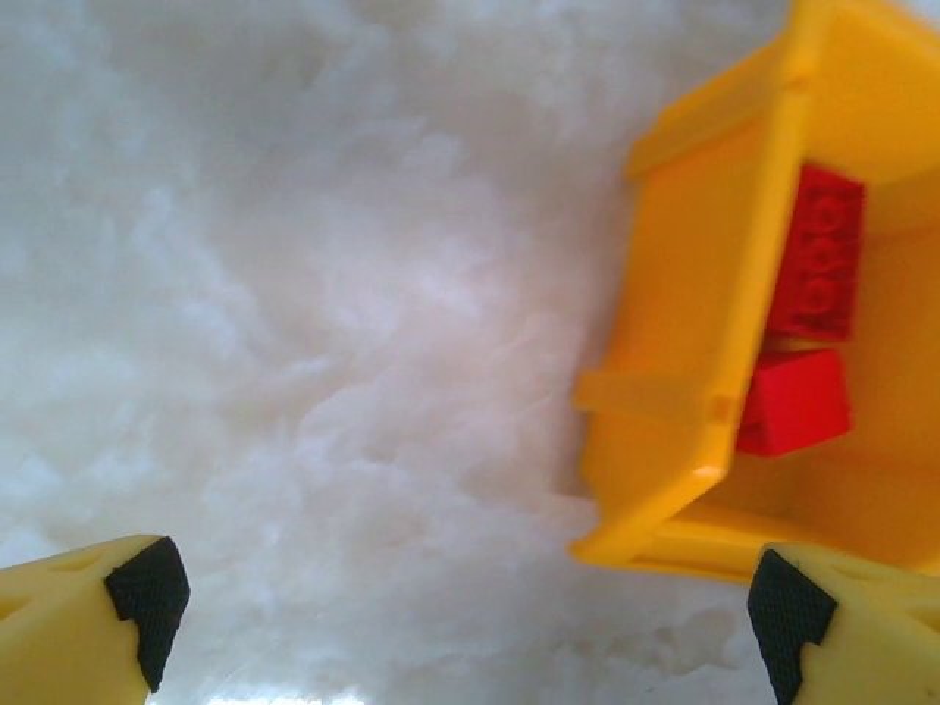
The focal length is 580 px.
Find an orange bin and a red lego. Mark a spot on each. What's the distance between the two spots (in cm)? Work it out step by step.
Orange bin: at (840, 94), depth ≈ 18.7 cm
Red lego: at (798, 400), depth ≈ 20.7 cm
Offset in the image plane ≈ 10.2 cm
Depth offset = 20.7 − 18.7 = 2.0 cm
Distance = √(offset in the image plane² + depth offset²) = √(10.2² + 2.0²) = 10.4 cm
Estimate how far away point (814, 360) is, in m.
0.209
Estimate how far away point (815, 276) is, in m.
0.224
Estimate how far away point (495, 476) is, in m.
0.211
